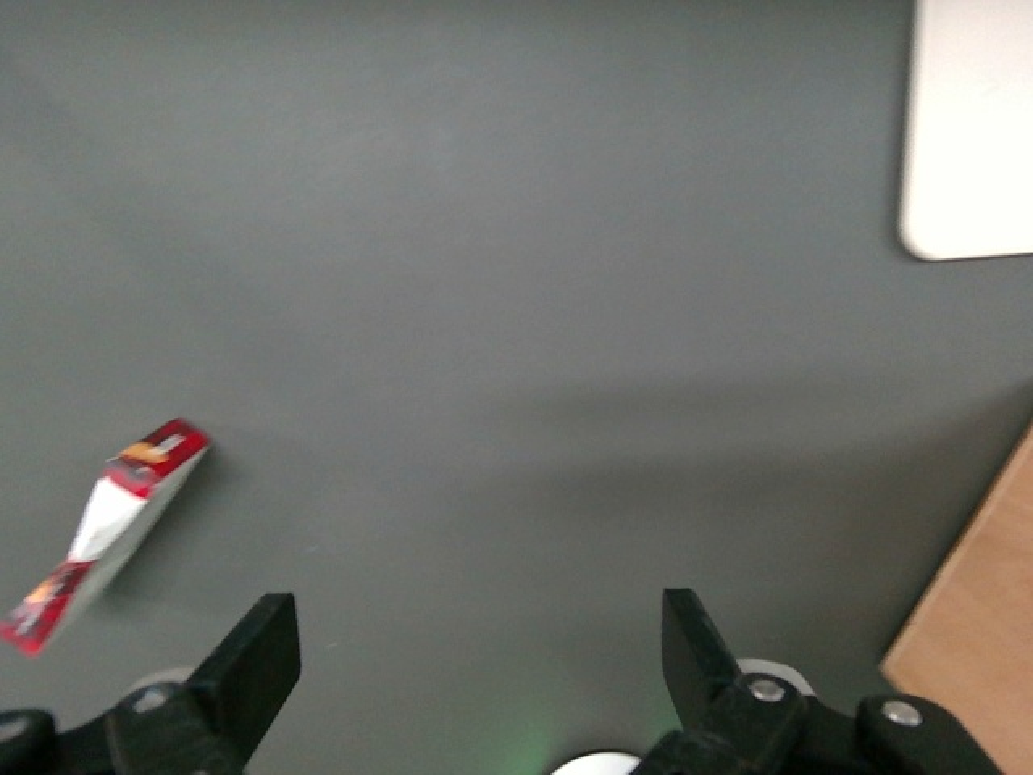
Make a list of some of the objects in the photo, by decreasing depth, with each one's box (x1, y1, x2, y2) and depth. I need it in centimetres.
white rectangular object: [899, 0, 1033, 260]; 53.7 cm
red and white box: [0, 418, 210, 656]; 49.6 cm

